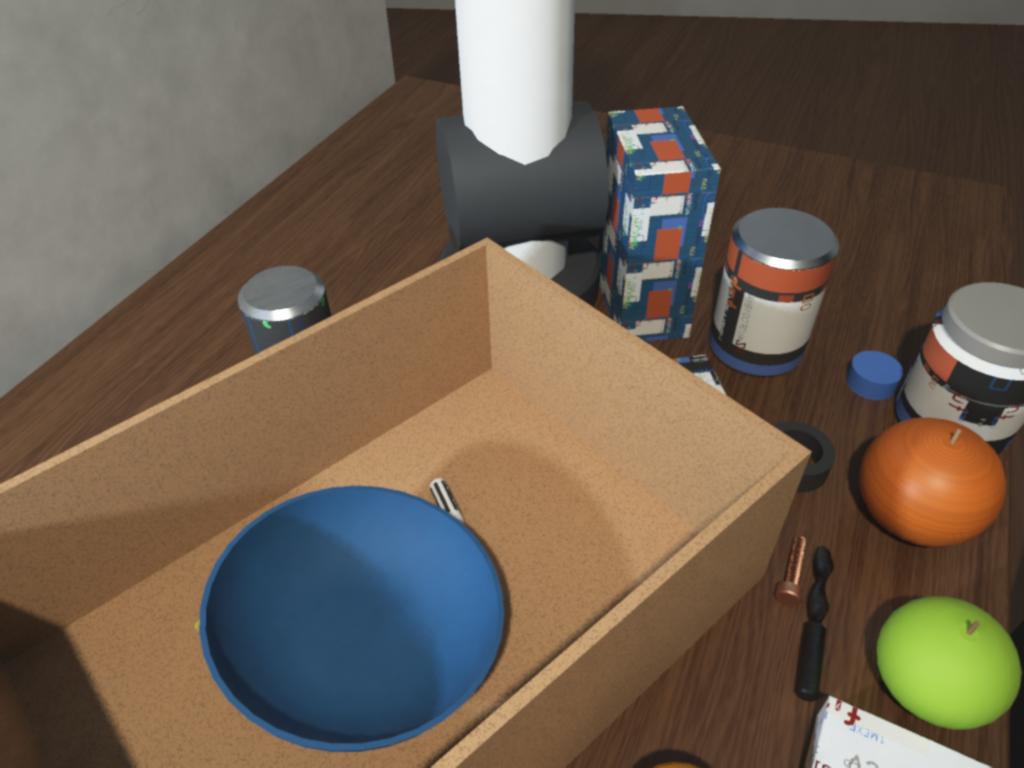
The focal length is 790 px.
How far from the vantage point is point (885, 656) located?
0.415 meters

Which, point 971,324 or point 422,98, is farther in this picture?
point 422,98

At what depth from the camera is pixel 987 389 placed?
1.645 feet

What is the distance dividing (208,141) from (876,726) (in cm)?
73.1

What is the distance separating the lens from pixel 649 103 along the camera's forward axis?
8.899ft

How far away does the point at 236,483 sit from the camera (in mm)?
501

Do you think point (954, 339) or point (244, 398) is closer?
point (244, 398)

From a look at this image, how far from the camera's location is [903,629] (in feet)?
1.343

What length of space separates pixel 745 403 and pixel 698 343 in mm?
72

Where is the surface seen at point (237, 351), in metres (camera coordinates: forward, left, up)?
(0.645, 0.225, 0.027)

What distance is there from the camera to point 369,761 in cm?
41.2

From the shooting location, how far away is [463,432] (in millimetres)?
574

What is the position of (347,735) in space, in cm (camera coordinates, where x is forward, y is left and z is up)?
(38.2, 8.0, -17.0)

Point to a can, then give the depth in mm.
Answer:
(771, 290), 552 mm

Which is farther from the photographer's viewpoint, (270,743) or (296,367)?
(296,367)

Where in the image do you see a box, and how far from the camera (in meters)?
(655, 220), 0.562 meters

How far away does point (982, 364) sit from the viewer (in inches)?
19.54

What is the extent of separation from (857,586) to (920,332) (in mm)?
265

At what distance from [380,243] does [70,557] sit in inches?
15.88
